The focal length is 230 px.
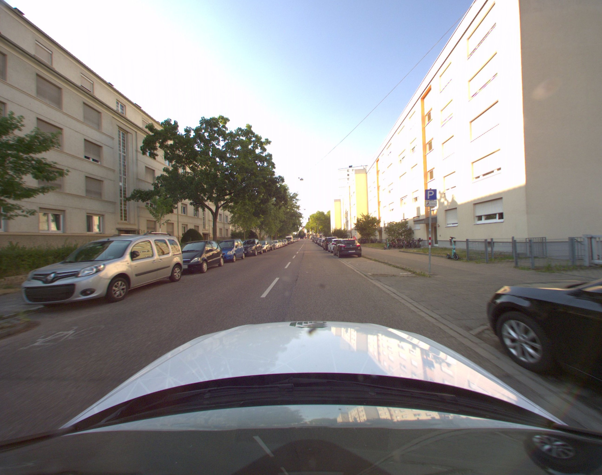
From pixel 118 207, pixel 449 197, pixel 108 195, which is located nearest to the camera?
pixel 449 197

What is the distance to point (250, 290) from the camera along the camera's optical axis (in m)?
6.69

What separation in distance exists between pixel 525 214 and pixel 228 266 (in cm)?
1586

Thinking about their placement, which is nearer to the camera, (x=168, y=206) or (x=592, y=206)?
(x=592, y=206)

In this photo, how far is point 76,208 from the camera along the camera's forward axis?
17.6 metres

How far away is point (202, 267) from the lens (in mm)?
10447

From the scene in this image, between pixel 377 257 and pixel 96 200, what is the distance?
2373 cm

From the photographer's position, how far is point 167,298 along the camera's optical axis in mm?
5976

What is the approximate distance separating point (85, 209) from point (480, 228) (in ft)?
96.6

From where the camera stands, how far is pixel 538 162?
36.9ft

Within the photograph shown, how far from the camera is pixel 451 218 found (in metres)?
18.0

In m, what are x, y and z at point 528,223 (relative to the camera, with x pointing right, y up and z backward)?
(11.19, 0.62, -11.26)

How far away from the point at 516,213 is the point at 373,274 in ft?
30.2

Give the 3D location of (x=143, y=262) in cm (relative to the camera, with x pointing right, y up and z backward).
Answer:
(-485, -79, -677)

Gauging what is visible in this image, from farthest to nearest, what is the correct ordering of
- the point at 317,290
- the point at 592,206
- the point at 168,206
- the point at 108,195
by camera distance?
1. the point at 108,195
2. the point at 168,206
3. the point at 592,206
4. the point at 317,290

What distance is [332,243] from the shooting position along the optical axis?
23.2 meters

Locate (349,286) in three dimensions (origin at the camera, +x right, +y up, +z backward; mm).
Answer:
(1413, -1574, -7198)

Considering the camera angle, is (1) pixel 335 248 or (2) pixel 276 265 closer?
(2) pixel 276 265

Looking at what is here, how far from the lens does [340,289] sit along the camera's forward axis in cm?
671

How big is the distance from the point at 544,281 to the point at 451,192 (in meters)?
17.6

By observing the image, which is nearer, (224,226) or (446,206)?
(446,206)

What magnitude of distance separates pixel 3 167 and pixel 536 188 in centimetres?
2166

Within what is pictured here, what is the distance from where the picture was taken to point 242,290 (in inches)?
268
